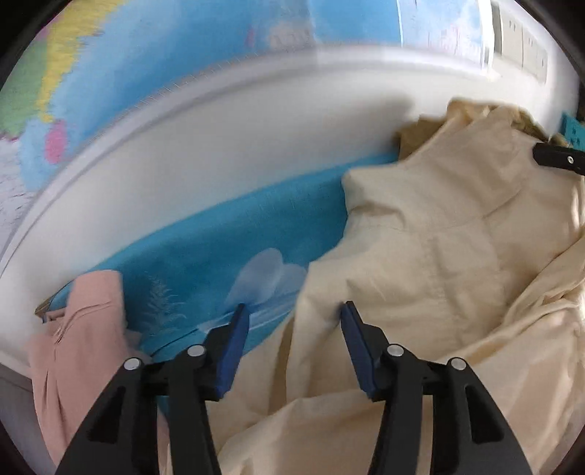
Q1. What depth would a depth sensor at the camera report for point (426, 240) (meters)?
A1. Roughly 0.128 m from the viewpoint.

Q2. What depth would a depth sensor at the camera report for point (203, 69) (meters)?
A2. Roughly 0.096 m from the viewpoint.

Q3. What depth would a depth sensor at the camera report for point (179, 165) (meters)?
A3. Roughly 0.146 m from the viewpoint.

